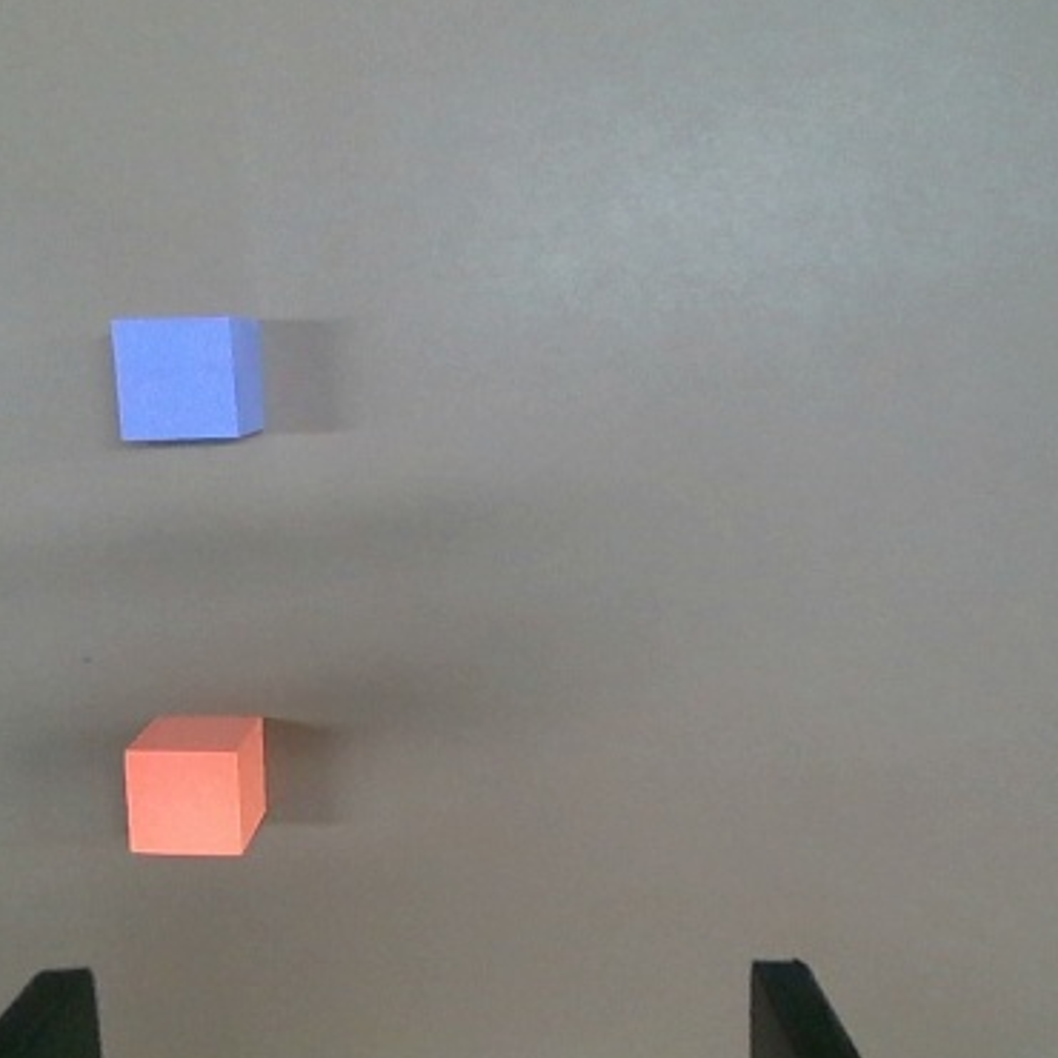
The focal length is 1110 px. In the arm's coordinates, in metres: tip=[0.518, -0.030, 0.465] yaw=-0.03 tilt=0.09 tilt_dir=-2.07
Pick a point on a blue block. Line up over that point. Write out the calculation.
Blue block: pixel (190, 373)
Going straight down, the gripper lands at: (506, 520)
Offset right in the picture ~ -0.154 m
Offset up in the picture ~ 0.084 m
Picture right, in the arm's axes = (cos(yaw), sin(yaw)) = (cos(-0.03), sin(-0.03)) = (1.000, -0.030)
Picture up, in the arm's axes = (-sin(yaw), cos(yaw)) = (0.030, 1.000)
Move = offset right * picture right + offset up * picture up = -0.154 * (1.000, -0.030) + 0.084 * (0.030, 1.000) = (-0.151, 0.089) m
New position = tip + move = (0.518, -0.030) + (-0.151, 0.089) = (0.367, 0.059) m
Distance to move = sqrt((-0.151)**2 + 0.089**2) = 0.175 m
Lined up already (within 0.02 m)? 0.175 >= 0.02, so no
